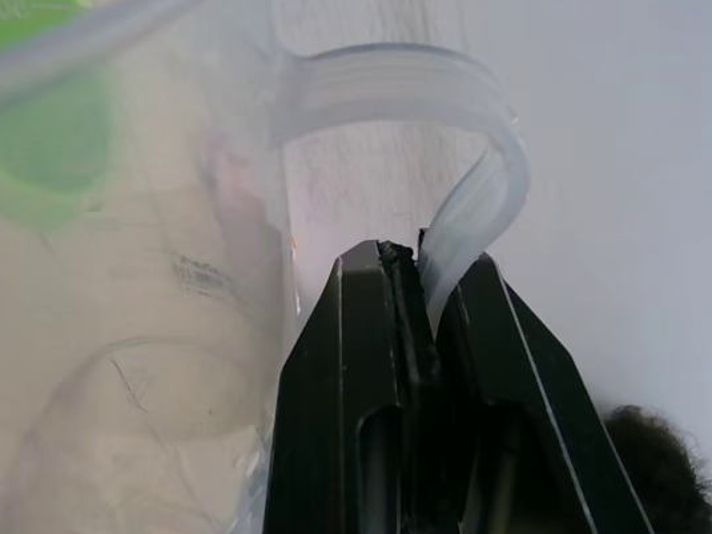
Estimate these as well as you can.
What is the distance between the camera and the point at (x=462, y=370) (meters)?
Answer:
About 0.063 m from the camera.
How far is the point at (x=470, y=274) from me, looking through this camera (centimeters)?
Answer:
It's 7.0 cm away.
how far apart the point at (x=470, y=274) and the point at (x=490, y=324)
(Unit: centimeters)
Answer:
~0.8 cm
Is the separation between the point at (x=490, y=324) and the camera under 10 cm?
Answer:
yes
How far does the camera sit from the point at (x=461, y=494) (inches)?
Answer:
Somewhere near 2.6 in.
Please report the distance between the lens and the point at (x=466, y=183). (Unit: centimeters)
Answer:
Estimated at 8.1 cm.
